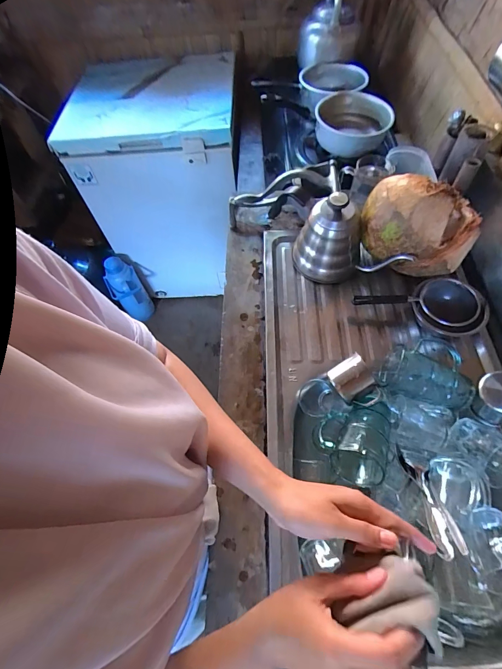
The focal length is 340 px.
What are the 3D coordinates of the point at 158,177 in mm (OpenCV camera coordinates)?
(-333, -564, 1210)

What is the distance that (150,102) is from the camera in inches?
47.10

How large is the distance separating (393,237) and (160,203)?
99.7 centimetres

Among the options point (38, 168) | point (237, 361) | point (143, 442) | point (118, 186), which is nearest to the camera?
point (143, 442)

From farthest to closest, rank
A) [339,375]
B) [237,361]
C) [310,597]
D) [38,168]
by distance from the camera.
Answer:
1. [38,168]
2. [237,361]
3. [339,375]
4. [310,597]

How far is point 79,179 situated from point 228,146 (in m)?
0.558

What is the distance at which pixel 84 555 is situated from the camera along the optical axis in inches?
7.04

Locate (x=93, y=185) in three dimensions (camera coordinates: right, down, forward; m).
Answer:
(-0.578, -0.547, 1.241)

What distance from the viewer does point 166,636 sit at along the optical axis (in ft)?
0.785

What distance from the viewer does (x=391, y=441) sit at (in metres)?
0.544

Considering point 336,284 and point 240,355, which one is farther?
point 336,284

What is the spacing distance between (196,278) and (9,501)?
1.531 m

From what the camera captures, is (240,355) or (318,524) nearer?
(318,524)

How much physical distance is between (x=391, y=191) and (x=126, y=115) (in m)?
0.998

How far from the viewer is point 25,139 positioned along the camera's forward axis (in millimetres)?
1349

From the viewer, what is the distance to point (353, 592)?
27.8cm

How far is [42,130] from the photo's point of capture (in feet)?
4.360

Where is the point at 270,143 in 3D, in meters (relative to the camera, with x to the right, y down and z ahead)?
(0.070, -0.684, 1.208)

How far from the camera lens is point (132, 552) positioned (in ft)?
0.667

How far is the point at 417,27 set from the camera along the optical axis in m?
1.099

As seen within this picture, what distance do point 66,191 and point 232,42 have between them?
0.923 meters

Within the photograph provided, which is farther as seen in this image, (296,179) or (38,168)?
(38,168)

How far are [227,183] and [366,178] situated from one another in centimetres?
62.0
